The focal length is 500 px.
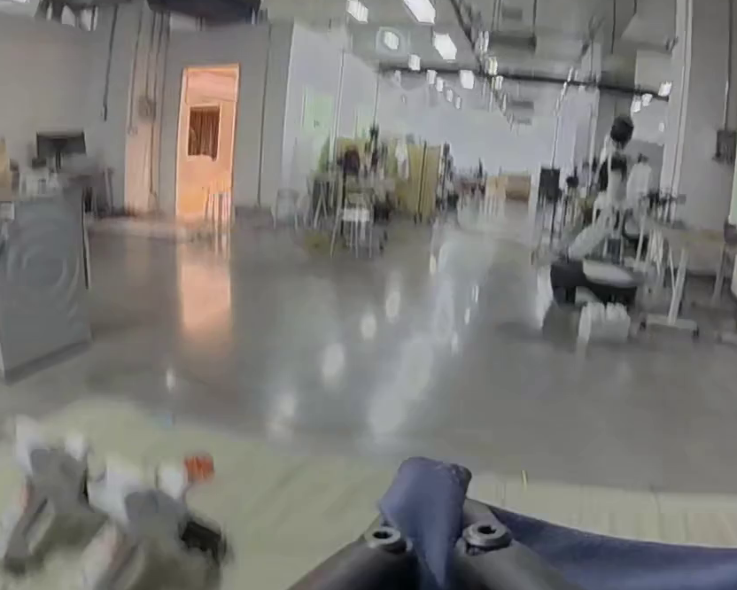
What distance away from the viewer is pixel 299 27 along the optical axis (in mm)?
6218

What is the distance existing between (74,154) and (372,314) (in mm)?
5412

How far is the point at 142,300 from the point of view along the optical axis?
11.064 feet

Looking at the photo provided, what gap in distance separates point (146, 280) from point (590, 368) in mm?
3371

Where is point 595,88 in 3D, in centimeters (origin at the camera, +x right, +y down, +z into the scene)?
(313.0, -293.9, 616.5)

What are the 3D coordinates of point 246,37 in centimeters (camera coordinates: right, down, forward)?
(-182.2, -362.3, 645.8)

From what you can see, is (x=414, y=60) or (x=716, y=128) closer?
(x=716, y=128)

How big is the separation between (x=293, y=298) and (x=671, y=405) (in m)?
2.604

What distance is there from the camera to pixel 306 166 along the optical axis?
6920 mm

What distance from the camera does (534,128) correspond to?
6924 millimetres

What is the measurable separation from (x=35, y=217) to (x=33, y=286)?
1.036ft

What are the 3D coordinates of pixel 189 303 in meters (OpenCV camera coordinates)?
(-1.260, 0.061, 3.399)

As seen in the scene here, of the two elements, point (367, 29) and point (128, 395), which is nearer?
point (128, 395)

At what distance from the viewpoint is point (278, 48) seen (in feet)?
20.778

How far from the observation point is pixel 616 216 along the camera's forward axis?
11.485ft

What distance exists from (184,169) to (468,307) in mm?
5090

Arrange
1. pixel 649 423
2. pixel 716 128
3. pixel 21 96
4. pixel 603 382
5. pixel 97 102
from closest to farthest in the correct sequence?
pixel 649 423, pixel 603 382, pixel 716 128, pixel 21 96, pixel 97 102

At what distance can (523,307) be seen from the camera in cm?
372.7

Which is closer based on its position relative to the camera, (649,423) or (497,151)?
(649,423)

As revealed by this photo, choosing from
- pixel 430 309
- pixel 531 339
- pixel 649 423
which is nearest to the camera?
pixel 649 423

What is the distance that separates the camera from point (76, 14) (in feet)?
19.132

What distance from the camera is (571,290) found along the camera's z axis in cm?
363.1

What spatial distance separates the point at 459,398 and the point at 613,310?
150.8cm
